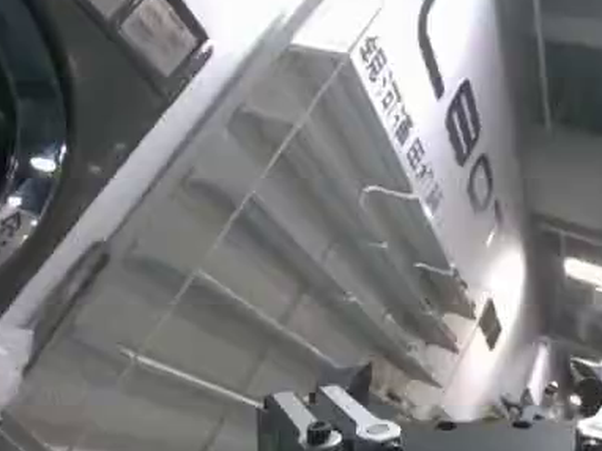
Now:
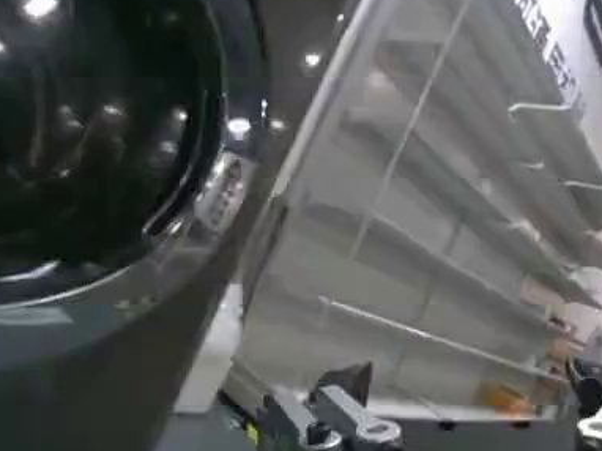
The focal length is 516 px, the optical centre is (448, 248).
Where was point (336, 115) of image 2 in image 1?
[179, 173]
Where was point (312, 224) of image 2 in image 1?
[132, 276]
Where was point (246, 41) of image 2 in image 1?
[48, 109]
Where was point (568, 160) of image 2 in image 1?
[416, 244]
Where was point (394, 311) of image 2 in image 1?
[217, 374]
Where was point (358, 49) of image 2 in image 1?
[213, 115]
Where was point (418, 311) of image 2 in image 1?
[245, 377]
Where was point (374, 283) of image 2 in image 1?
[198, 343]
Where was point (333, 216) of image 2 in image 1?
[159, 271]
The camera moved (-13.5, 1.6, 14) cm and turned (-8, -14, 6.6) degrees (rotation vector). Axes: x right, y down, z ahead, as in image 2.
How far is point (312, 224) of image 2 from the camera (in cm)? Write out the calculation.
In image 1: (132, 276)
Lens distortion: small
Without the rotation = (132, 276) rotated by (8, 14, -6.6) degrees = (286, 230)
Shift in x = 286 − 312 = -26 px
Pixels from centre = 286 − 448 = -162 px
Depth = (focal length × move right − pixels from centre × move ahead) / shift = (516 × (-13.5) − (-162) × 14) / (-26) = (-6966 − (-2268)) / (-26) = -4698 / (-26) = 180.7 cm
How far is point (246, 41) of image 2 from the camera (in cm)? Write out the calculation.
In image 1: (48, 109)
Lens distortion: too large to triangulate
Estimated depth ≈ 61.1 cm
